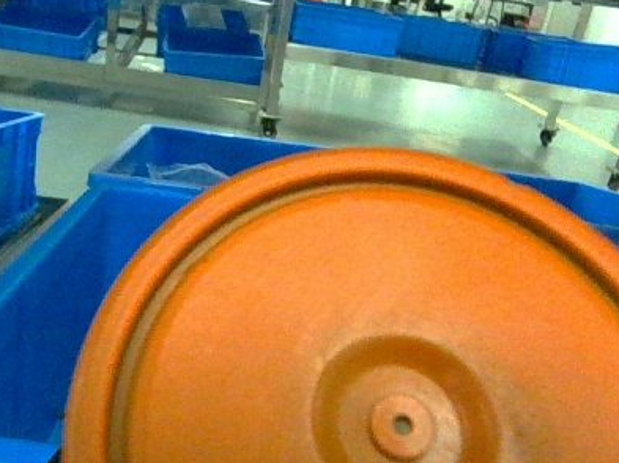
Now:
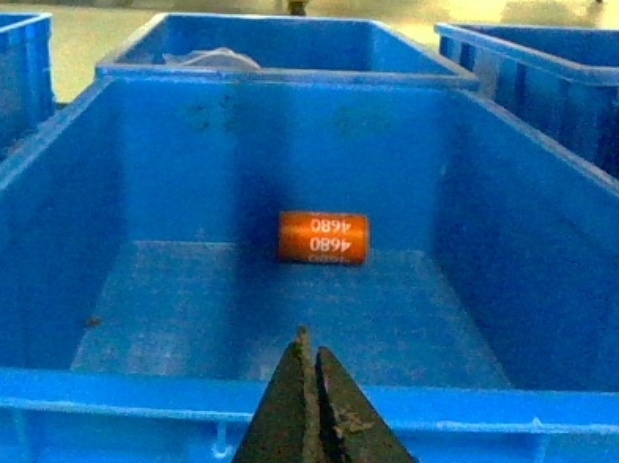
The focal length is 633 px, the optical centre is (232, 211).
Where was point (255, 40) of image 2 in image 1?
[230, 157]
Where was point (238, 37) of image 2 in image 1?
[215, 153]
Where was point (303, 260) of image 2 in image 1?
hidden
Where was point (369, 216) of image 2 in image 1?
hidden
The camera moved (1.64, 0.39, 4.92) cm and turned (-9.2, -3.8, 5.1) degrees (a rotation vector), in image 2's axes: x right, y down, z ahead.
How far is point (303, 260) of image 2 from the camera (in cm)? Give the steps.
In image 1: hidden, so can't triangulate
Estimated depth: about 56.1 cm
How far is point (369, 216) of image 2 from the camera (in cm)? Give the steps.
In image 1: hidden, so can't triangulate
Estimated depth: about 58.4 cm
